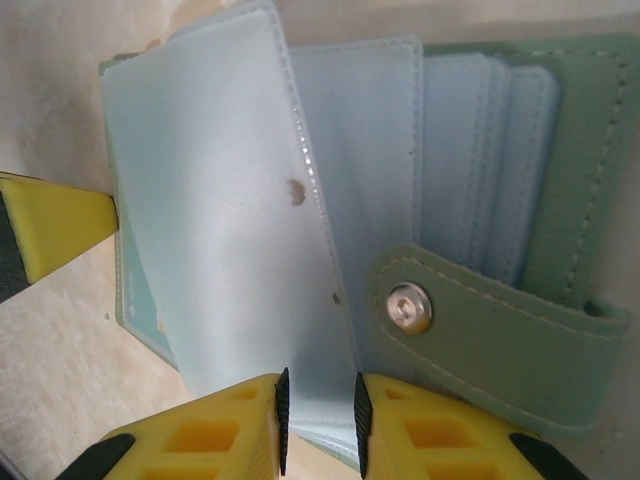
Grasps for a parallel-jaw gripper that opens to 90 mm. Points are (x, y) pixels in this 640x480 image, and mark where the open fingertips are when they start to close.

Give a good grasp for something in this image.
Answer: [[439, 417], [526, 205]]

